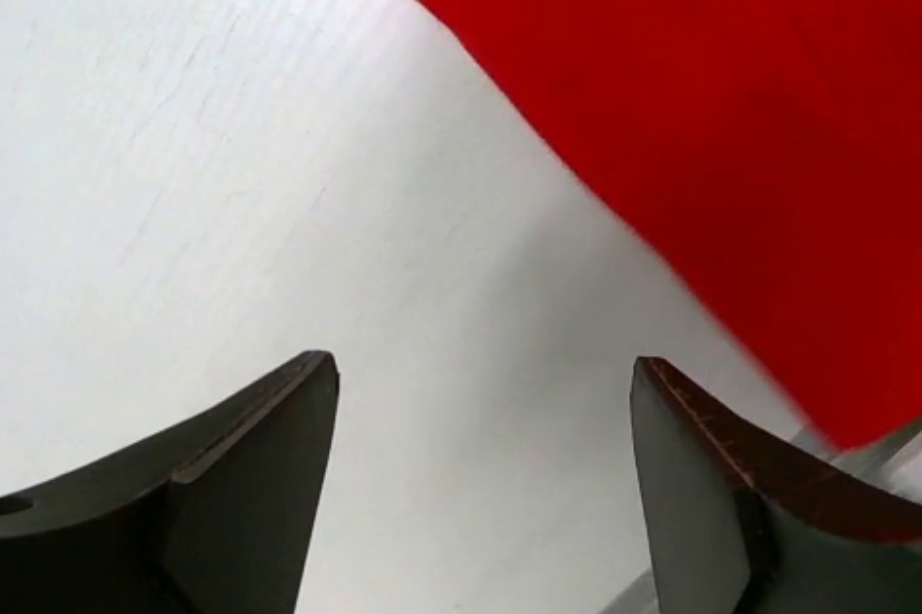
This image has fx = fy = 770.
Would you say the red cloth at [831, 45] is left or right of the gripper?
right
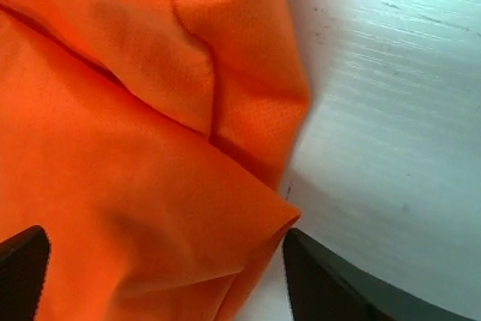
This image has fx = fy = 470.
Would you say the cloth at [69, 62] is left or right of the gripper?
left
